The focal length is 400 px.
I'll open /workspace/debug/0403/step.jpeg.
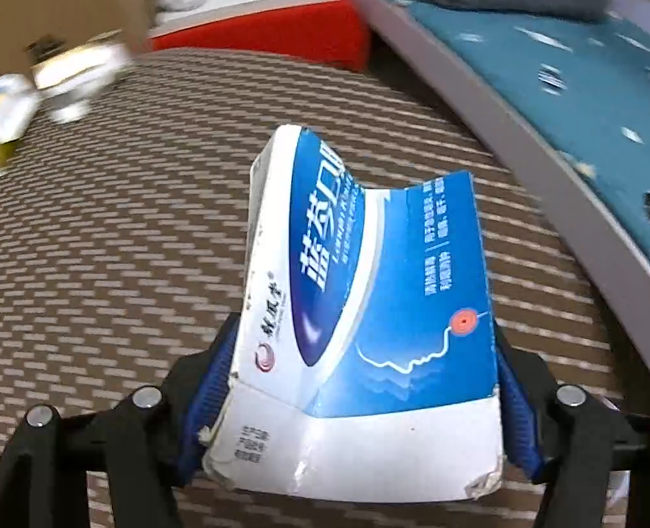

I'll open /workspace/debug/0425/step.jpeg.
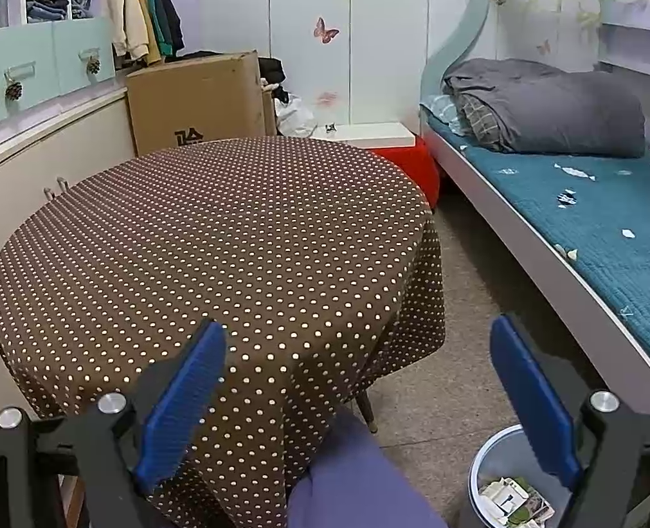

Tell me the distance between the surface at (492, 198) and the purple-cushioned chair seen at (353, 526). 1.12 meters
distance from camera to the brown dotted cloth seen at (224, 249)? 0.38 meters
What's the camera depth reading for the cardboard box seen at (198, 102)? 1.20 meters
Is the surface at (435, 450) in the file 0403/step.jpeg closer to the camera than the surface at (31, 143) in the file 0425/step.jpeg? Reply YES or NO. YES
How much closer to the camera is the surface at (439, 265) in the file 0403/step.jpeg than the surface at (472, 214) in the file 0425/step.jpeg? 1.74 meters
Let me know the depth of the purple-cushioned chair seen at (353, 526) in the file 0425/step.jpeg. 0.30 meters
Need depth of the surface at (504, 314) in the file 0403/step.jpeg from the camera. 0.17 meters
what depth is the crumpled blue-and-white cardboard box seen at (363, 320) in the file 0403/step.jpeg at 0.11 meters
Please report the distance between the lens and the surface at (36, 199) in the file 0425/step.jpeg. 0.76 meters
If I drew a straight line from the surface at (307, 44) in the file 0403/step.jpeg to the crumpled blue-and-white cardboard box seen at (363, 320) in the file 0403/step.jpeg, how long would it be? 1.42 meters
